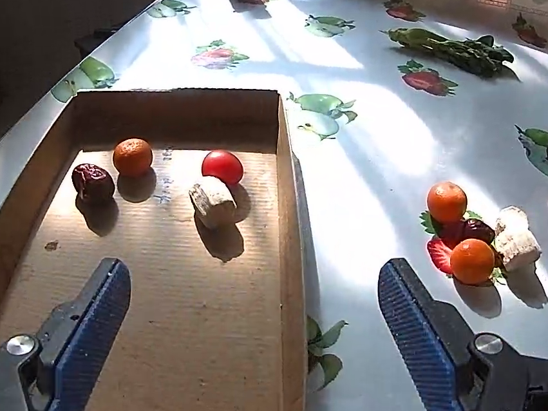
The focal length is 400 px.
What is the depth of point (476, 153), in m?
0.346
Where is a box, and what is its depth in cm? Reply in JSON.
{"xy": [205, 372], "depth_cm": 19.8}
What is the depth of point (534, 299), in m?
0.221
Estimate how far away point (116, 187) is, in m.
0.308
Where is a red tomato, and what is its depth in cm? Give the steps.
Position in the image: (219, 163)
Edges: (204, 158), (242, 174)
Apparent size = √((242 - 204)² + (174 - 158)²) = 41 px
True size ≈ 3.1 cm
Distance from the camera = focal length × true size / apparent size = 400 × 3.1 / 41 = 30.2 cm
